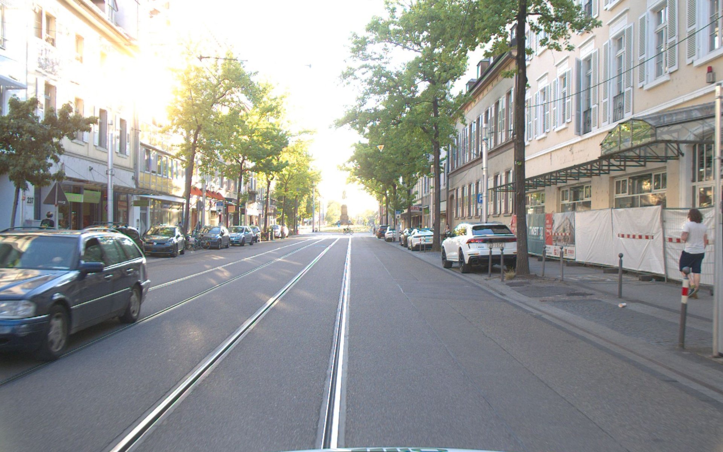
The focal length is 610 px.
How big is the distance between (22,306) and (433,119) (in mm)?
30434

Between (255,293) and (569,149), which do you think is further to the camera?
(569,149)

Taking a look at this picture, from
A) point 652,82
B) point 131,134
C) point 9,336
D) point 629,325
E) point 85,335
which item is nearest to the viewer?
point 9,336

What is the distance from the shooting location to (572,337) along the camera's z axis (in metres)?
9.01

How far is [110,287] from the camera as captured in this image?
830cm

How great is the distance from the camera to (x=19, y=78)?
25006 millimetres

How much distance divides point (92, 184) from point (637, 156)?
23223 mm

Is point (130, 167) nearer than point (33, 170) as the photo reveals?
No

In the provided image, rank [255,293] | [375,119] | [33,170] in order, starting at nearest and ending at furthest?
[255,293]
[33,170]
[375,119]

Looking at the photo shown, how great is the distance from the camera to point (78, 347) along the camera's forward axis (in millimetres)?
7312

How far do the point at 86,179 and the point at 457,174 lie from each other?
3149 cm

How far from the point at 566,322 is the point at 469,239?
1038 cm

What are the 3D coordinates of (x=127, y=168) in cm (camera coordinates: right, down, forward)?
(-1453, -309, 3684)

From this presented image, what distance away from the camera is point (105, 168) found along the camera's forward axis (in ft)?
110

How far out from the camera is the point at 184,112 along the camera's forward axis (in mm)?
34017

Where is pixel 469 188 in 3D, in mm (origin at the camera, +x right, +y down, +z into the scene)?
(8066, -2601, 48279)

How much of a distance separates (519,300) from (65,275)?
9.42 m

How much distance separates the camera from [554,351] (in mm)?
7753

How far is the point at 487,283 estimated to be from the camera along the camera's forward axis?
1697cm

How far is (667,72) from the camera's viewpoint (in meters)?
18.1

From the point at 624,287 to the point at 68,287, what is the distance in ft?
37.2

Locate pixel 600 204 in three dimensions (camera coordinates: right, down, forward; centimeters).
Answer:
(870, -63, 2269)

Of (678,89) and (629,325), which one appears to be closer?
(629,325)
